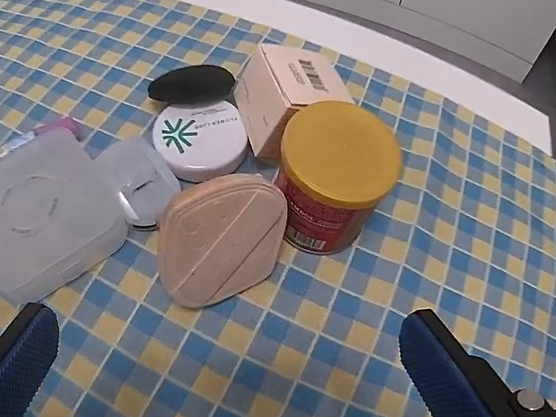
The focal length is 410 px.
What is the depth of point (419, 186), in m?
0.24
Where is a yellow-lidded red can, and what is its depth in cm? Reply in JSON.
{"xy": [336, 165], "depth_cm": 17.3}
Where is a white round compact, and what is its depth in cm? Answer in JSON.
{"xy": [199, 138], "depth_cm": 23.5}
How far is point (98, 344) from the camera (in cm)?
19.0
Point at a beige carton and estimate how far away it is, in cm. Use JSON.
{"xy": [290, 84], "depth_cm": 20.6}
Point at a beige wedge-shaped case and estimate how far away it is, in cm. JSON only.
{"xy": [217, 239], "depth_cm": 17.9}
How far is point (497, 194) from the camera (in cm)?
23.7
